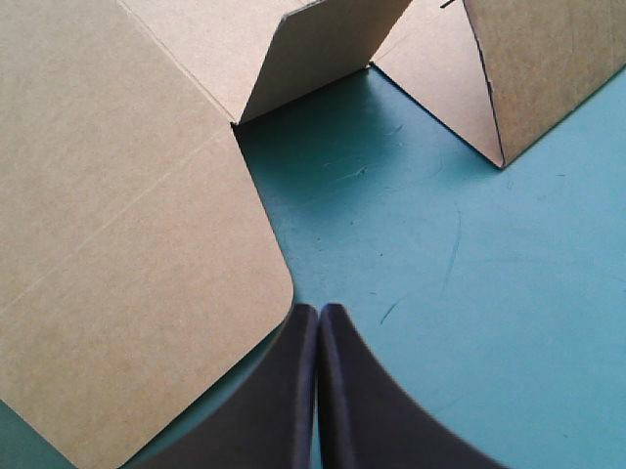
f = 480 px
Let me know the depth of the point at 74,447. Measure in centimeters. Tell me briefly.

The point at 74,447 has a depth from the camera of 21.0 cm.

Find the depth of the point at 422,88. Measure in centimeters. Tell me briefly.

The z-distance from the camera to the point at 422,88 is 28.3 cm.

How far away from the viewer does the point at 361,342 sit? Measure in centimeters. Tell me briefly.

The camera is separated from the point at 361,342 by 9.9 cm.

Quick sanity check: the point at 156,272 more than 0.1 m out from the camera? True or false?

true

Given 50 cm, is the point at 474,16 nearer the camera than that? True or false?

true

